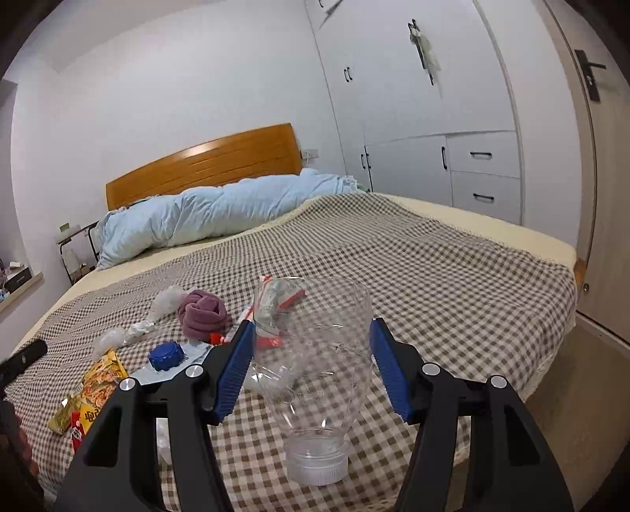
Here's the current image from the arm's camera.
- camera depth of pixel (277,53): 1.636 metres
- distance from camera to pixel (394,221): 0.643 metres
- farther of pixel (518,248) and pixel (283,155): pixel (283,155)
- estimated depth of pixel (137,374): 0.245 metres
- pixel (137,374) → pixel (442,287) length: 0.458 metres
- additional distance pixel (406,106) beyond pixel (442,287): 0.817 metres
- 3D distance between pixel (406,106) and pixel (277,53): 1.452 metres
